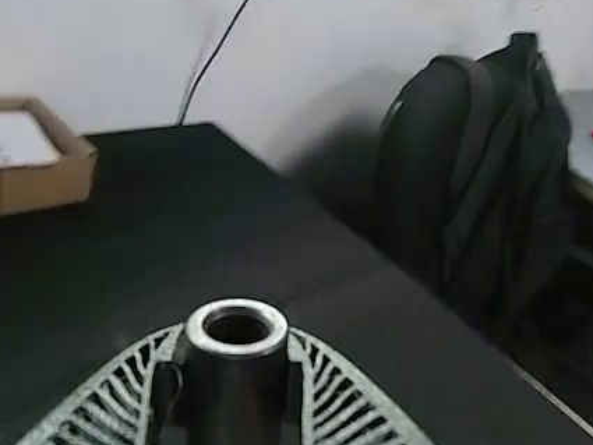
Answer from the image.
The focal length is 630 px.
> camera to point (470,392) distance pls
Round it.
Somewhere near 52 cm.
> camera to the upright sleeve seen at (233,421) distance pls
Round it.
Somewhere near 12 cm.
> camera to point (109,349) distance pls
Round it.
Somewhere near 44 cm.
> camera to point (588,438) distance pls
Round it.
Somewhere near 52 cm.
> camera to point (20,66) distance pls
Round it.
Somewhere near 59 cm.
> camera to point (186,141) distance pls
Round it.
Somewhere near 73 cm.
